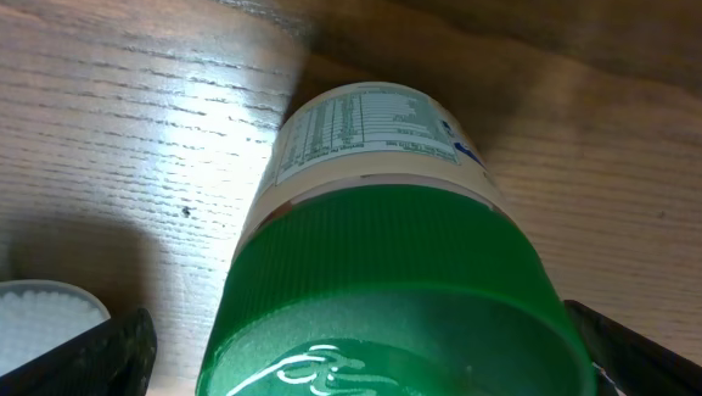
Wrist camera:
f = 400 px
- Please tell me the depth of the point at (689, 63) as seen from the camera. Answer in a sentence.
- The point at (689, 63) appears at a camera distance of 0.118 m.
- Please tell me the depth of the point at (421, 233) as seen from the camera. Answer in a sentence.
- The point at (421, 233) appears at a camera distance of 0.061 m.
- Please tell me the depth of the point at (420, 50) as seen from the camera. Answer in a sentence.
- The point at (420, 50) appears at a camera distance of 0.116 m.
- Please tell me the depth of the point at (607, 266) as seen from the camera. Answer in a sentence.
- The point at (607, 266) appears at a camera distance of 0.163 m.
- Please tell me the depth of the point at (164, 271) as seen from the camera. Answer in a sentence.
- The point at (164, 271) appears at a camera distance of 0.163 m.
- Please tell me the depth of the point at (642, 280) as seen from the camera. Answer in a sentence.
- The point at (642, 280) appears at a camera distance of 0.167 m.
- From this vantage point, how far off is the point at (268, 138)? Answer in a sentence.
- From the viewpoint of this photo, the point at (268, 138) is 0.130 m away.
- How much distance lies between the point at (607, 266) and the point at (268, 138), point to point? Answer in a sentence.
- As the crow flies, the point at (607, 266) to the point at (268, 138) is 0.145 m.
